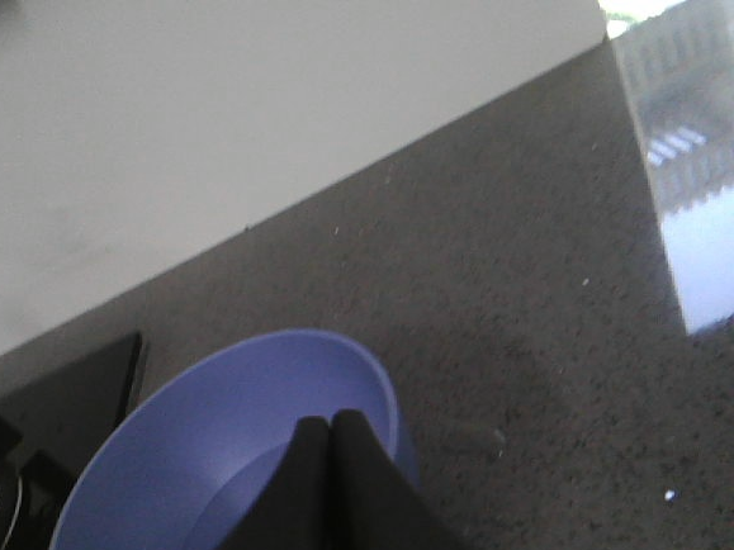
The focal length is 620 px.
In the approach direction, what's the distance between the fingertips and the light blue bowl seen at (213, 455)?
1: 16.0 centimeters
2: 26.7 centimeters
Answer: 1: 16.0 centimeters
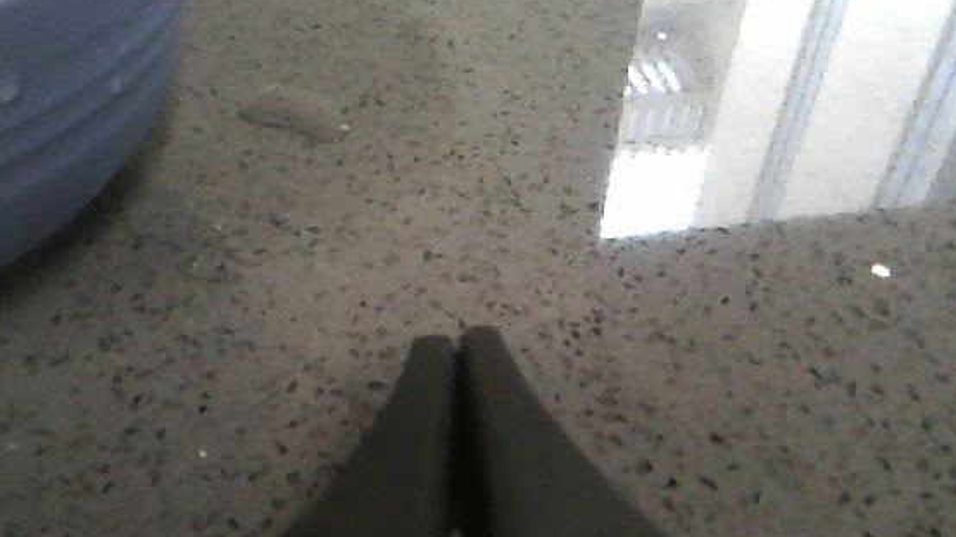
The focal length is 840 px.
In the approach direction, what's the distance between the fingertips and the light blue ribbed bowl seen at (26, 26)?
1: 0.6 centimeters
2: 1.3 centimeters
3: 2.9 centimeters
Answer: 3: 2.9 centimeters
